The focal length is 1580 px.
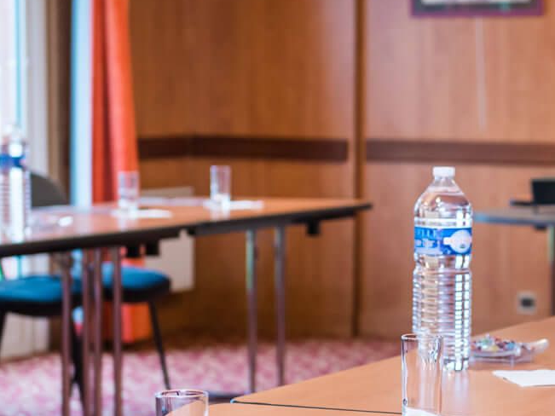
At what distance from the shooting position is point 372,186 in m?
7.82

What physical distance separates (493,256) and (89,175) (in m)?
1.94

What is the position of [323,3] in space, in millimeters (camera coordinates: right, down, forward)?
(226, -995, 7753)

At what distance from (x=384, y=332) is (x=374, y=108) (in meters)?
1.11

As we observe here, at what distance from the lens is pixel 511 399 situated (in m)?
2.18

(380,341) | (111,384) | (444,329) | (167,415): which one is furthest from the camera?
(380,341)

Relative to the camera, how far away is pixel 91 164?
7.12m

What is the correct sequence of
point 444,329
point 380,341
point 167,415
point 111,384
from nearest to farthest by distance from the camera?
1. point 167,415
2. point 444,329
3. point 111,384
4. point 380,341

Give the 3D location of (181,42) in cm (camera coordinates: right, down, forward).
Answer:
(-47, -82, 792)

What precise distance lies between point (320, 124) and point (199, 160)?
2.15 ft

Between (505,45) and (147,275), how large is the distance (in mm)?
2439

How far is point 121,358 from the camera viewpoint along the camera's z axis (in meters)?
5.26

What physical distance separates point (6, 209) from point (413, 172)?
10.9ft

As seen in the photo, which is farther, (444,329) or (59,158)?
(59,158)

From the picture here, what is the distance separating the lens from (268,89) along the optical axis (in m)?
7.97

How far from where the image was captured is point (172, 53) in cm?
789

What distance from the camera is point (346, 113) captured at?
7771 millimetres

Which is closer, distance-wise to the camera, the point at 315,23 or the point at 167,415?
the point at 167,415

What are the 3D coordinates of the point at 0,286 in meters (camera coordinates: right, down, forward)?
(-0.92, 0.27, 5.48)

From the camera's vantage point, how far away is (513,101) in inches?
294

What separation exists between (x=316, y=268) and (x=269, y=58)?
1073 millimetres

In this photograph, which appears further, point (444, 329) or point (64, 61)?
point (64, 61)

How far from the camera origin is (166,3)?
7827mm
